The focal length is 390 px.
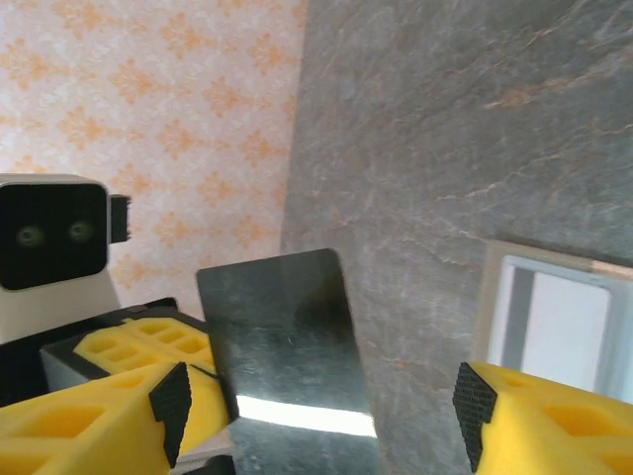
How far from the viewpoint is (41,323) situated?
0.152 m

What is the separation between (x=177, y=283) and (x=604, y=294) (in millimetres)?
583

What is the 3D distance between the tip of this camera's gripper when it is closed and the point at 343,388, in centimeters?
0.8

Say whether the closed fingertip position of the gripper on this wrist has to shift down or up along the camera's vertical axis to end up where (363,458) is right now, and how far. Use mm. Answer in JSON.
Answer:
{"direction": "down", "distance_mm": 22}

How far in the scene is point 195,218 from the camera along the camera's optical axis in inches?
23.92

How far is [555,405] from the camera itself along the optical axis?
0.225ft

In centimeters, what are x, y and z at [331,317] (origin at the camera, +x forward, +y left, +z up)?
(9.7, -0.3, -2.1)

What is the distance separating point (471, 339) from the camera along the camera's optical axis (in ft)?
0.792

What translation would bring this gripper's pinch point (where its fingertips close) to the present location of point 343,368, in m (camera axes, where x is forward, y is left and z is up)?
(0.004, -0.005, 0.001)

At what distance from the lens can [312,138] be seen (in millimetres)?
493

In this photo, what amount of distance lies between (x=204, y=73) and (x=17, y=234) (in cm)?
47.7

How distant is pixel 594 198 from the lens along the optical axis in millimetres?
175

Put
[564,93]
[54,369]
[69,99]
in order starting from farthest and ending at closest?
[69,99]
[564,93]
[54,369]

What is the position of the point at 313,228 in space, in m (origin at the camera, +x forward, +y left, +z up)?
(0.483, 0.009, 0.008)

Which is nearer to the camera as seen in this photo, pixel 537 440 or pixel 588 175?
pixel 537 440

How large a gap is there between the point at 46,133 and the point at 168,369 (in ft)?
1.847

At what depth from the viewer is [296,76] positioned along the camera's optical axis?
60.2 centimetres

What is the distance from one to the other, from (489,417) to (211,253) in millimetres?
595

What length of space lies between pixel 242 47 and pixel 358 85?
27.0 cm

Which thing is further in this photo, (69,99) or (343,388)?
(69,99)

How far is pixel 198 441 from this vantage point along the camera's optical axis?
0.114m

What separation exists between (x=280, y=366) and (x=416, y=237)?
0.686ft

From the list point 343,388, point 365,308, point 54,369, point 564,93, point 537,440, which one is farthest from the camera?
point 365,308

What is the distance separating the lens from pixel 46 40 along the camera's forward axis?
0.483 m

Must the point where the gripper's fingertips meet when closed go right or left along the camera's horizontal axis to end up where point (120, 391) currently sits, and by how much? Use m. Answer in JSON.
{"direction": "left", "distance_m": 0.039}

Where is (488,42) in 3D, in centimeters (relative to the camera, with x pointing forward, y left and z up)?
(23.3, -10.2, 11.7)

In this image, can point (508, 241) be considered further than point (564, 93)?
Yes
